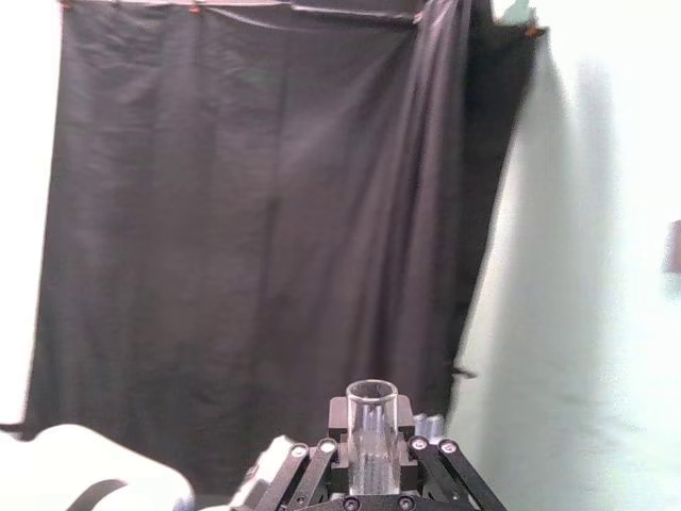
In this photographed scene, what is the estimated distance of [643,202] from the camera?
0.70m

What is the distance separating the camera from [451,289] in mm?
886

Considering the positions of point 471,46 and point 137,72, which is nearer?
point 471,46

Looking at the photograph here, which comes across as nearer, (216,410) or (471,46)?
(471,46)

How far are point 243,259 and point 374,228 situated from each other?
34.1 centimetres

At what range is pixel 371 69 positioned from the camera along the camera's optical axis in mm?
1097

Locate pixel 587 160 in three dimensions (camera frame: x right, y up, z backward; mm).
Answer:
(476, 200, -815)

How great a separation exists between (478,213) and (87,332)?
99.9cm

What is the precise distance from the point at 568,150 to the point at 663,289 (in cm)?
33.7

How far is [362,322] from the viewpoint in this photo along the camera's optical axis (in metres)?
1.03

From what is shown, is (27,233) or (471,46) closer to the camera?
(471,46)

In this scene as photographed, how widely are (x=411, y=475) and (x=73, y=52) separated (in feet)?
4.19

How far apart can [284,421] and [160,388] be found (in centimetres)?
32.7

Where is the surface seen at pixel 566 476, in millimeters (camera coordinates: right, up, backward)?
(441, -426, -826)

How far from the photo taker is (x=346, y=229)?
108.7cm

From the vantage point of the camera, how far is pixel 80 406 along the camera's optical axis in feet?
3.43

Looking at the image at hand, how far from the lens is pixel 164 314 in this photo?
1.06m

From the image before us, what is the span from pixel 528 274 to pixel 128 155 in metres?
1.01

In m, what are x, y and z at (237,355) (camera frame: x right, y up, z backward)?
(-0.272, -0.236, -1.063)

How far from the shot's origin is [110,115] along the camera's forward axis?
1.04m

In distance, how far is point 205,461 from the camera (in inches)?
41.79
